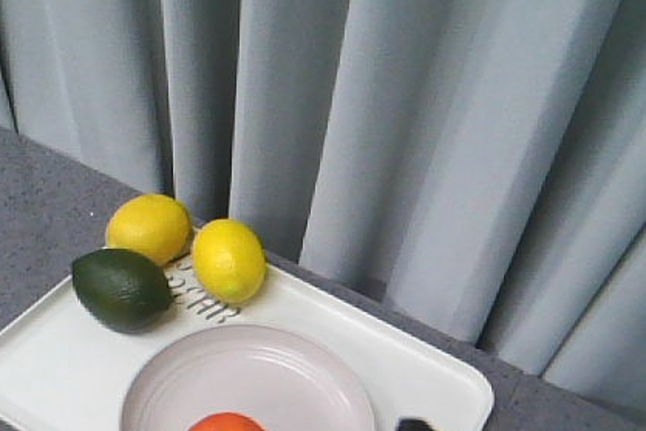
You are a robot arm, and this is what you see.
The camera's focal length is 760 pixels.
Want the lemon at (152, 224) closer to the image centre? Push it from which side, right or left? left
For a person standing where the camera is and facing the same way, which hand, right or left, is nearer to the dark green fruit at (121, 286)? left
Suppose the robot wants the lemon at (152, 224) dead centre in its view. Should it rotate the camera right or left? left
